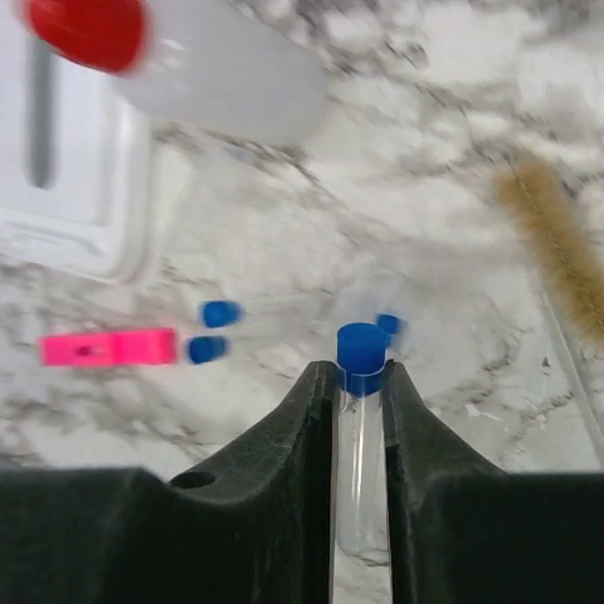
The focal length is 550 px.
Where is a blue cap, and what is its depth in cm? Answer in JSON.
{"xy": [219, 311], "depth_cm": 24.6}
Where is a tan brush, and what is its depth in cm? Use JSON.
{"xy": [583, 292], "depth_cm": 25.0}
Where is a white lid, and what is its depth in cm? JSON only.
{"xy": [61, 137], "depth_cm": 40.3}
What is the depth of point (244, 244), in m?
0.346
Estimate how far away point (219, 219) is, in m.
0.354
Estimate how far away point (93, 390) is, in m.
0.435
